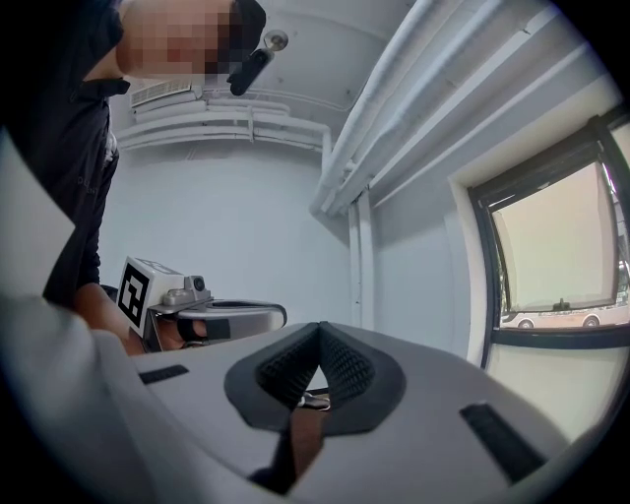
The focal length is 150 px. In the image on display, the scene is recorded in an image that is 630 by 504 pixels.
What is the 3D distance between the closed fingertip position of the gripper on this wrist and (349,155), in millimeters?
943

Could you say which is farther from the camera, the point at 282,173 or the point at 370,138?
the point at 282,173

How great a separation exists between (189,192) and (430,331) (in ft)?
8.037

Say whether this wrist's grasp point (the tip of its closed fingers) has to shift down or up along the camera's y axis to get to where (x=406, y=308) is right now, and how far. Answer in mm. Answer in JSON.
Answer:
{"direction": "down", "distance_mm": 347}

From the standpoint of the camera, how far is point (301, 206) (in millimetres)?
1596

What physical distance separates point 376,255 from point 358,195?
21.90 inches

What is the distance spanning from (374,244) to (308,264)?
669 millimetres

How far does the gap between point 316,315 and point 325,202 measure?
3.815 feet

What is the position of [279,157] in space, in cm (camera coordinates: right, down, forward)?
(-46.4, -118.0, 165.2)

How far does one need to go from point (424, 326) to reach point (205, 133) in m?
2.580

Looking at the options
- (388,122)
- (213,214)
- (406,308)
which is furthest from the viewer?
(213,214)

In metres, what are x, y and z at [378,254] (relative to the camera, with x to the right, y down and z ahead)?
(0.558, 0.027, 1.279)

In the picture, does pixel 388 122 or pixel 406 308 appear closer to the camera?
pixel 388 122

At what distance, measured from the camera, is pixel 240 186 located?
4.797 feet

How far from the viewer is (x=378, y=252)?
128.0 cm

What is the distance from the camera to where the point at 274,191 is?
1548 mm

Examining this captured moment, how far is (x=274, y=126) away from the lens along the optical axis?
131.1 centimetres

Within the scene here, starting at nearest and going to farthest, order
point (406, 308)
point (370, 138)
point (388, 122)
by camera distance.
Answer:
point (388, 122), point (406, 308), point (370, 138)

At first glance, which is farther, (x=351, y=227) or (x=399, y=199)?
(x=351, y=227)

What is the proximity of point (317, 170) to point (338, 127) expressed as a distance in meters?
0.761

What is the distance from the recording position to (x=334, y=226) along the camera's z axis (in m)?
1.644

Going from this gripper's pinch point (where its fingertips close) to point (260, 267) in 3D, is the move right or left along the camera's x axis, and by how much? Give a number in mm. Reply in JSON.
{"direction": "left", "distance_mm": 526}

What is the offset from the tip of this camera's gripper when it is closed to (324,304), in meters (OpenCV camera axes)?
(0.089, 0.483, 1.341)

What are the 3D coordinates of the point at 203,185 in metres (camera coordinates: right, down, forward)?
(-1.264, -0.738, 1.355)

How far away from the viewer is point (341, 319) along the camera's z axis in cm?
145.8

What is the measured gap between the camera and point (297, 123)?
1213 mm

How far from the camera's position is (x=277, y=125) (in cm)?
131.2
